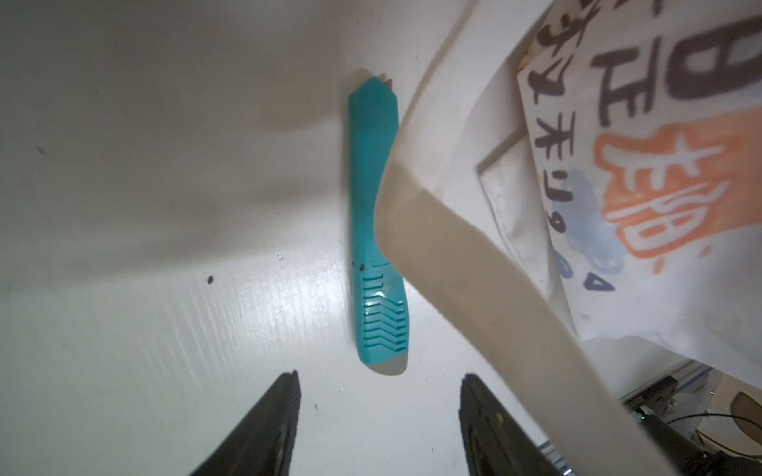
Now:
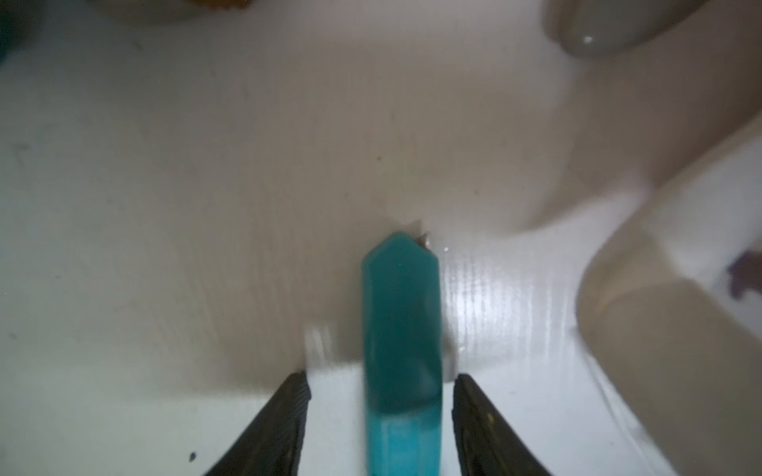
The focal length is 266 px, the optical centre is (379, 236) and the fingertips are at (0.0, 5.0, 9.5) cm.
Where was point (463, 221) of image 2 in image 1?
[410, 75]
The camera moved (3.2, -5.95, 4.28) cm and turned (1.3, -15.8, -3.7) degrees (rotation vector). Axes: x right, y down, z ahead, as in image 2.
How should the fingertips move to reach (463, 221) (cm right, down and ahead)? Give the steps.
In image 1: (410, 75)
Lens distortion: small, but non-square pixels can throw off triangulation
Depth by eye ~ 8.0 cm
Right of the camera = (x - centre x) * depth / focal length = (463 - 379) * 8.0 / 266 = 2.5 cm
Down from the camera = (y - centre y) * depth / focal length = (221 - 236) * 8.0 / 266 = -0.5 cm
From the fingertips = (right, down, depth) - fingertips = (2.5, -0.5, 8.0) - (0.0, 5.0, 9.5) = (2.5, -5.5, -1.5) cm
Between the fingers? no
